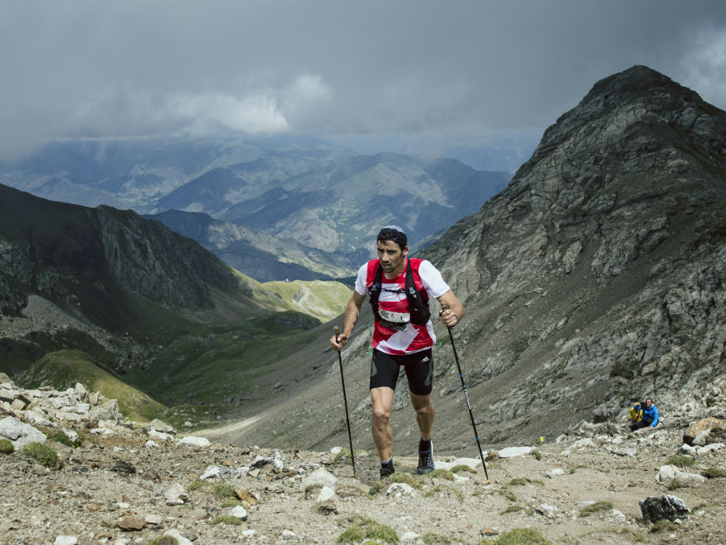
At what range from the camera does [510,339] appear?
5315 centimetres

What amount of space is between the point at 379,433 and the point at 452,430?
33925 millimetres

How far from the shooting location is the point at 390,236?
10249 mm

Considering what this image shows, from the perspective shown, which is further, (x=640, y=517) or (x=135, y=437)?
(x=135, y=437)

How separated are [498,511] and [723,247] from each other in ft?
133

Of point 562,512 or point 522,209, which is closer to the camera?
point 562,512

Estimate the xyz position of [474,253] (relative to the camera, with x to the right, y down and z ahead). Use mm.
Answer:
(15727, -2677, 74575)

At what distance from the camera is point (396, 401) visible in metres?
54.2

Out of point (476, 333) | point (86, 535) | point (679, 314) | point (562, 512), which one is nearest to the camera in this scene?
point (86, 535)

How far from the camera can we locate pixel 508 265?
219ft

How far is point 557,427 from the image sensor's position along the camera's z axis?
3478 cm

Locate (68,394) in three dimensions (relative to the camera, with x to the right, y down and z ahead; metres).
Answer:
(-20.89, 8.63, 38.17)

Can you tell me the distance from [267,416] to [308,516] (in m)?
71.6

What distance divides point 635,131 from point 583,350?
35197 mm

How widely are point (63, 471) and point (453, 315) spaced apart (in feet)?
27.4

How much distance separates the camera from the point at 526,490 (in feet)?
34.8

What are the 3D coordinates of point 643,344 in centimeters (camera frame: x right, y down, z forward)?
(1989, 512, 3739)

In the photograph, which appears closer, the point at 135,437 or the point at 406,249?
the point at 406,249

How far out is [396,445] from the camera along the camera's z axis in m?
43.5

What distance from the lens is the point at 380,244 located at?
10.2 m

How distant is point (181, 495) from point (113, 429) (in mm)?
9669

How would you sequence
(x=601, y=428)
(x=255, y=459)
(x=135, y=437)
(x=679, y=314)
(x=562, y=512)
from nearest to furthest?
(x=562, y=512), (x=255, y=459), (x=135, y=437), (x=601, y=428), (x=679, y=314)

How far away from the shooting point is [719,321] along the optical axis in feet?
114
